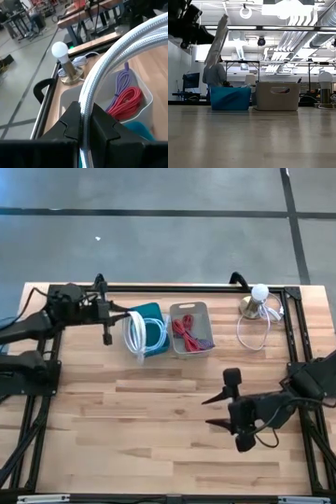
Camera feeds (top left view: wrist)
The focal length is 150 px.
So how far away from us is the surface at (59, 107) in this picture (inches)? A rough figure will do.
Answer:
Approx. 15 in
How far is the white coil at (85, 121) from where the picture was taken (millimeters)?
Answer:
Approx. 88 mm
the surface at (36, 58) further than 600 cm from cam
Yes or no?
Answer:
No
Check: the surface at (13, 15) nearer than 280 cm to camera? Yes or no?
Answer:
No
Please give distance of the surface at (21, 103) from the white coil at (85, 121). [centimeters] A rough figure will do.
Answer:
Approx. 248 cm
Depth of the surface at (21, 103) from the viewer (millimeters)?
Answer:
Approx. 2336 mm
